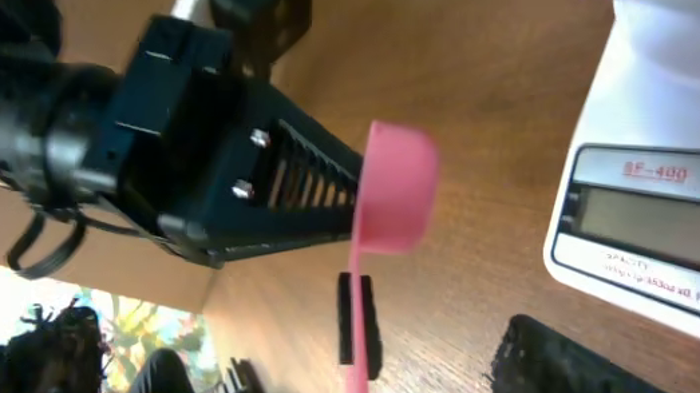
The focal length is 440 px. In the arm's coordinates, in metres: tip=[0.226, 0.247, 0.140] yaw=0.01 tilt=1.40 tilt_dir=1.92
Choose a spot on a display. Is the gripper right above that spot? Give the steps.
Display: pixel (675, 227)
Spot straight below the gripper: (363, 347)
Error right in the picture ~ 0.033 m
Error up in the picture ~ 0.055 m
Picture right, in the arm's axes = (cos(yaw), sin(yaw)) = (cos(0.01), sin(0.01)) = (1.000, 0.010)
Picture up, in the arm's axes = (-sin(yaw), cos(yaw)) = (-0.010, 1.000)
Move = error right * picture right + error up * picture up = 0.033 * (1.000, 0.010) + 0.055 * (-0.010, 1.000) = (0.032, 0.055) m
Target = tip + move = (0.226, 0.247) + (0.032, 0.055) = (0.258, 0.302) m
Distance to move = sqrt(0.032**2 + 0.055**2) = 0.064 m
Lined up (within 0.02 m)? 0.064 >= 0.02, so no
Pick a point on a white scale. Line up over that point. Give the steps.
White scale: pixel (641, 241)
Spot straight below the gripper: (363, 347)
Error right in the picture ~ 0.021 m
Error up in the picture ~ 0.057 m
Picture right, in the arm's axes = (cos(yaw), sin(yaw)) = (cos(0.01), sin(0.01)) = (1.000, 0.010)
Picture up, in the arm's axes = (-sin(yaw), cos(yaw)) = (-0.010, 1.000)
Move = error right * picture right + error up * picture up = 0.021 * (1.000, 0.010) + 0.057 * (-0.010, 1.000) = (0.020, 0.057) m
Target = tip + move = (0.226, 0.247) + (0.020, 0.057) = (0.246, 0.304) m
Distance to move = sqrt(0.020**2 + 0.057**2) = 0.060 m
Lined up before moving (within 0.02 m)? 0.060 >= 0.02, so no
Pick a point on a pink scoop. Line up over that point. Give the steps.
Pink scoop: pixel (398, 182)
Spot straight below the gripper: (363, 347)
Error right in the picture ~ 0.007 m
Error up in the picture ~ 0.053 m
Picture right, in the arm's axes = (cos(yaw), sin(yaw)) = (cos(0.01), sin(0.01)) = (1.000, 0.010)
Picture up, in the arm's axes = (-sin(yaw), cos(yaw)) = (-0.010, 1.000)
Move = error right * picture right + error up * picture up = 0.007 * (1.000, 0.010) + 0.053 * (-0.010, 1.000) = (0.006, 0.053) m
Target = tip + move = (0.226, 0.247) + (0.006, 0.053) = (0.232, 0.300) m
Distance to move = sqrt(0.006**2 + 0.053**2) = 0.053 m
Lined up before moving (within 0.02 m)? 0.053 >= 0.02, so no
